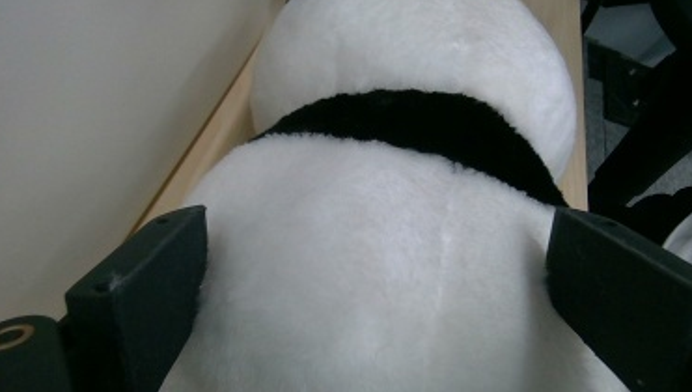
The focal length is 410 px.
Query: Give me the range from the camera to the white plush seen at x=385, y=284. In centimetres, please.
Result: The white plush seen at x=385, y=284 sits about 8.2 centimetres away.
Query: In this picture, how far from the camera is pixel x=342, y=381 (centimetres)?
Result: The depth is 7.6 centimetres.
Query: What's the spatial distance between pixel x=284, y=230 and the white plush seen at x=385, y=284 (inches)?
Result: I'd say 0.9 inches.
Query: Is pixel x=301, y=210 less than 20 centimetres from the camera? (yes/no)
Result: yes
